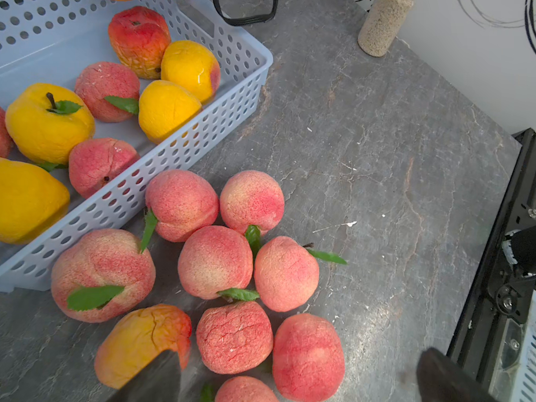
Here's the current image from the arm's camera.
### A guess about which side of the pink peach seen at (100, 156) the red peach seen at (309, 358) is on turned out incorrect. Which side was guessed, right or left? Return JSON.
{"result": "left"}

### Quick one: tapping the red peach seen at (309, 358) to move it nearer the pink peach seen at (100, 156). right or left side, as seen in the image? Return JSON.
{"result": "right"}

